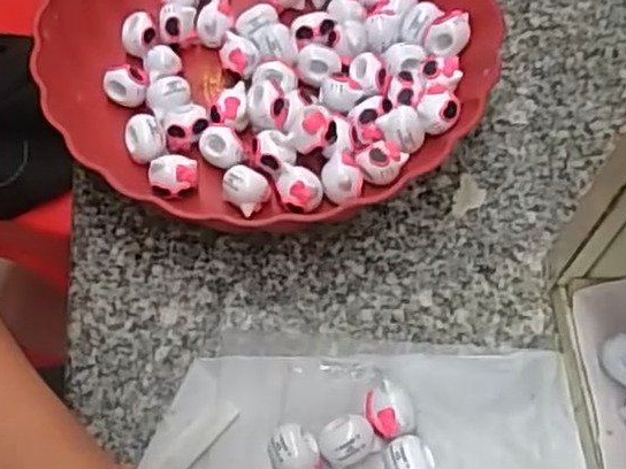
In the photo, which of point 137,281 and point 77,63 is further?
point 77,63

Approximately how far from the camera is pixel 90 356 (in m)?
0.371

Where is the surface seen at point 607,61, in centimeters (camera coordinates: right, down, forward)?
(17.1, -9.9, 47.6)

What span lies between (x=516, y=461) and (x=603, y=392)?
0.166 feet

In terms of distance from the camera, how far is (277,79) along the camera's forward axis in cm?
43.1

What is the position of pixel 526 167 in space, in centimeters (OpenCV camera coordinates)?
(11.6, -3.5, 43.5)

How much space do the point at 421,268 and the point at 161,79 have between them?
18.0 cm

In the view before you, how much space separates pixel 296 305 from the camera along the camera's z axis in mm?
388

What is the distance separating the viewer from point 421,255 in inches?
15.94

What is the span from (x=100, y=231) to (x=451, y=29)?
22.2cm

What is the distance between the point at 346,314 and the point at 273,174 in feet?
0.281

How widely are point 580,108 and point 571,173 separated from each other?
0.154 feet

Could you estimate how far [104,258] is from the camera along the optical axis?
0.401m

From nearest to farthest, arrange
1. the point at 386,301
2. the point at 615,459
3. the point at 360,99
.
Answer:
the point at 615,459, the point at 386,301, the point at 360,99

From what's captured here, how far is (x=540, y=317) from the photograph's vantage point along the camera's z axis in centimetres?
38.6

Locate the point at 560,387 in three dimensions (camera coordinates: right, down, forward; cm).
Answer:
(11.7, 7.4, 36.4)

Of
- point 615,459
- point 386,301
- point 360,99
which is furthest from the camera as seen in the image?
point 360,99

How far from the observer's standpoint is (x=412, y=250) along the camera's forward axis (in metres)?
0.407

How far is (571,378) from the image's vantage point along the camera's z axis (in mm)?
362

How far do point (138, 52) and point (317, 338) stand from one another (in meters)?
0.209

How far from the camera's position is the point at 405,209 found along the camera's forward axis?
0.420 metres

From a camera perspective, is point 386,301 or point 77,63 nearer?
point 386,301
